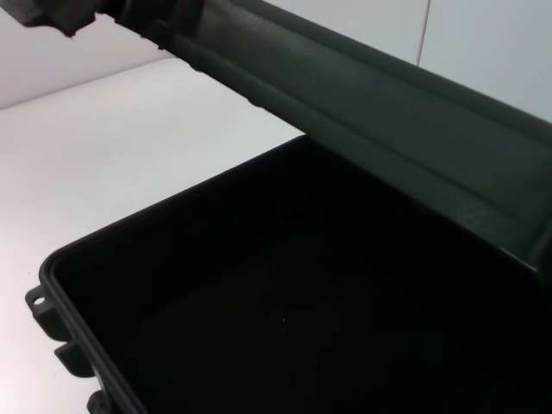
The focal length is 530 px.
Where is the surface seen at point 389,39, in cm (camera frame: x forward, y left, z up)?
(59.5, -14.0, 18.0)

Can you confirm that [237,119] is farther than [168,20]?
Yes

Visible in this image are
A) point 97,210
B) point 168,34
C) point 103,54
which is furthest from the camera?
point 103,54

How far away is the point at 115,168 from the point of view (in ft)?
1.801

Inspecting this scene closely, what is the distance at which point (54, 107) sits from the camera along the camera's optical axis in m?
0.626

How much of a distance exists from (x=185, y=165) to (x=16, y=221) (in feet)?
0.546

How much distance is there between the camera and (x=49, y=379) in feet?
1.167

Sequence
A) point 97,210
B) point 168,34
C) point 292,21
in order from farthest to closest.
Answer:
point 97,210
point 168,34
point 292,21

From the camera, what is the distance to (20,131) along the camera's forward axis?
0.595m

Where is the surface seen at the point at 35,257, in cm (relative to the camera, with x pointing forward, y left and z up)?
(46.0, 19.2, -4.7)

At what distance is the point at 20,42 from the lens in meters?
0.651

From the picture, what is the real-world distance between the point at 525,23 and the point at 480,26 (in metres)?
0.042

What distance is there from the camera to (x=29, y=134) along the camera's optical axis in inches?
23.26

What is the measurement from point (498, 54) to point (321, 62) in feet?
1.400

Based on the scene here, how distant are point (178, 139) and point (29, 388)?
307mm

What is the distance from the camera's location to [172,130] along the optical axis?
59.5cm

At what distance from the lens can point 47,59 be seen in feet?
2.240

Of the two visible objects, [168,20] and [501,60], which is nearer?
[168,20]

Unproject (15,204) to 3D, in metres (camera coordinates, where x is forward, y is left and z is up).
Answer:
(0.512, 0.234, -0.003)

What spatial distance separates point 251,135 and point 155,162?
0.108 metres

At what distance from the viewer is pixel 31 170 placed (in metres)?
0.548

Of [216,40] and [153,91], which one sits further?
[153,91]

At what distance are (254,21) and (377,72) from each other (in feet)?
0.150
